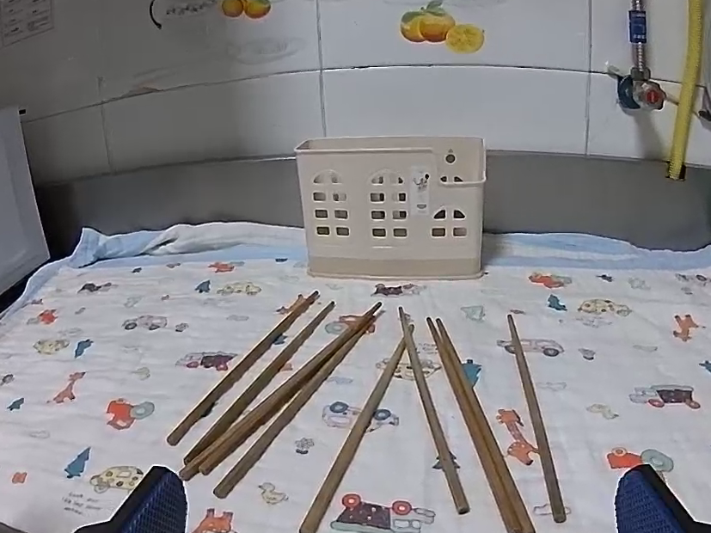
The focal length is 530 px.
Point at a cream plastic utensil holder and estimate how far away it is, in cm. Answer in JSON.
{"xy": [390, 209], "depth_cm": 53.4}
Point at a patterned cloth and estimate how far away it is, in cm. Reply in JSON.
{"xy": [697, 426], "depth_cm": 33.7}
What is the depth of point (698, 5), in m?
0.468
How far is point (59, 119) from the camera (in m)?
0.644
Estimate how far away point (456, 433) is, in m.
0.353
